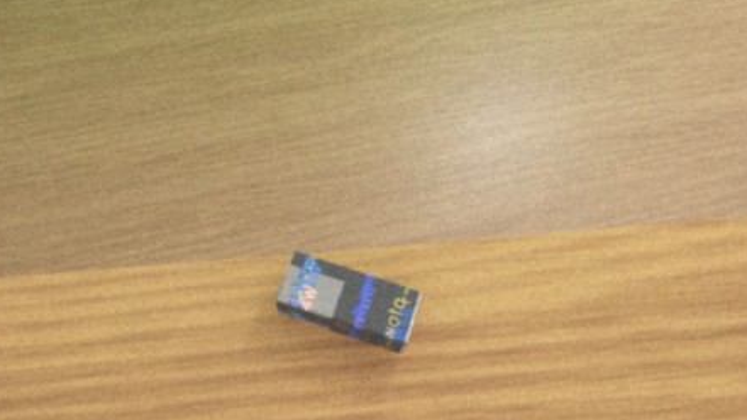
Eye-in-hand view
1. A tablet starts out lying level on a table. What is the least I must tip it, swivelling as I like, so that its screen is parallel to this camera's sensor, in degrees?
Approx. 25°
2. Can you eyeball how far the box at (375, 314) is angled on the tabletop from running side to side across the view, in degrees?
Approx. 17°
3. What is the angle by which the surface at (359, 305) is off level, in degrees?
Approx. 0°
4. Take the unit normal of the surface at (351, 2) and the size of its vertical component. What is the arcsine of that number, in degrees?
Approx. 90°
